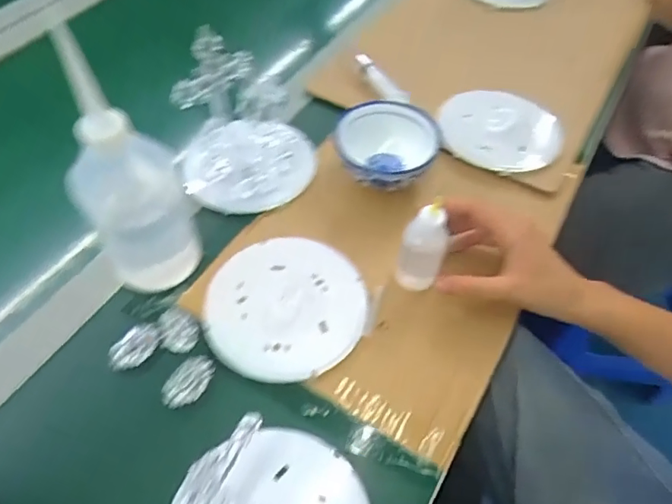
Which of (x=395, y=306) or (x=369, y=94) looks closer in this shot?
(x=395, y=306)

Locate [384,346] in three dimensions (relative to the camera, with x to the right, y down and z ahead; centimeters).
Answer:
(3.9, 7.6, 41.7)

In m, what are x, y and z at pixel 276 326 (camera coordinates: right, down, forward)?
(-0.048, 0.060, 0.418)

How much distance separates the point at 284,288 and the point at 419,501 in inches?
7.51

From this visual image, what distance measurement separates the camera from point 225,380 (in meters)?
0.394

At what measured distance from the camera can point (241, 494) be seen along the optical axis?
13.47 inches

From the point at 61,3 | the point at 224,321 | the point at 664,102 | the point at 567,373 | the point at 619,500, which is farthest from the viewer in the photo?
the point at 61,3

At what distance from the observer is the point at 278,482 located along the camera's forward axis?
0.351 m

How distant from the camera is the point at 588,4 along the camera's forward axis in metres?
0.734

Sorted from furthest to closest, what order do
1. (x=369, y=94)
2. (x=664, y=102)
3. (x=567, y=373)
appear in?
(x=664, y=102)
(x=369, y=94)
(x=567, y=373)

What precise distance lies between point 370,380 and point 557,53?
666 millimetres

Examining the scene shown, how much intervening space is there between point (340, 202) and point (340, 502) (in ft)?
0.849

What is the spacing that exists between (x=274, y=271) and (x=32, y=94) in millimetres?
305

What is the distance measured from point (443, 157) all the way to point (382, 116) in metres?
0.074

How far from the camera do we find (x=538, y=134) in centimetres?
51.7

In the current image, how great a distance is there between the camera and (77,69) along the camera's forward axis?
30.8 centimetres

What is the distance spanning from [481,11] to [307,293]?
1.942 ft

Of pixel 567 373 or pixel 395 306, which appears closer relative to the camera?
pixel 395 306

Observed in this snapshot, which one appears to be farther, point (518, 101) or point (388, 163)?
point (518, 101)

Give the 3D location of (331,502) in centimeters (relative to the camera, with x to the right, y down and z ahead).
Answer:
(-0.3, 16.7, 34.8)

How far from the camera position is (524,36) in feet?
2.534

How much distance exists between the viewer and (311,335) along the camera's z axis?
41.3 cm

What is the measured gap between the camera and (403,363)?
1.362 feet
